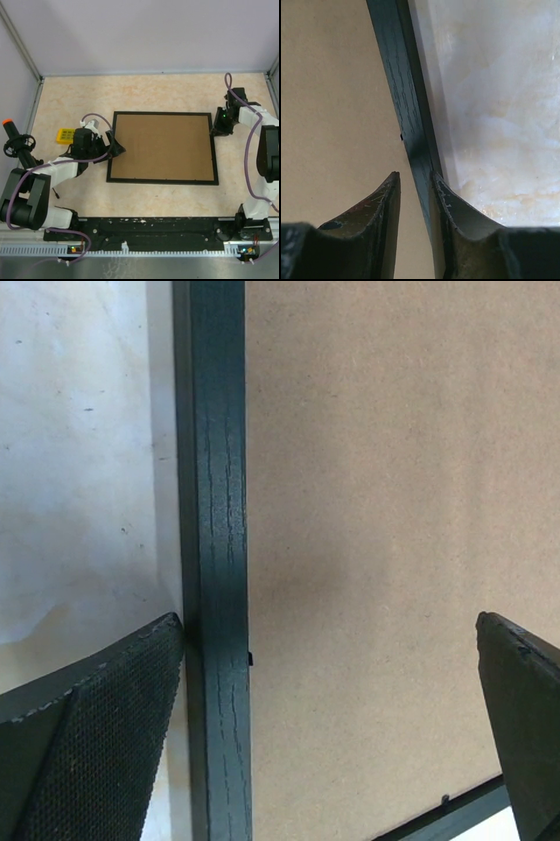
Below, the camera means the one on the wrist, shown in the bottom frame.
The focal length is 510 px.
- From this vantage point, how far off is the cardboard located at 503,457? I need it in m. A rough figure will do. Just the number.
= 0.21
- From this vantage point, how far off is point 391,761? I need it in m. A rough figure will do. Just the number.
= 0.21
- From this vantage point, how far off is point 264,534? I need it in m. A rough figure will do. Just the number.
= 0.16
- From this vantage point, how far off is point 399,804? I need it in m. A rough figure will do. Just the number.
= 0.21
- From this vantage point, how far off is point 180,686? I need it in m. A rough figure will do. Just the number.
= 0.16
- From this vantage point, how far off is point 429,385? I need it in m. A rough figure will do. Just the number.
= 0.19
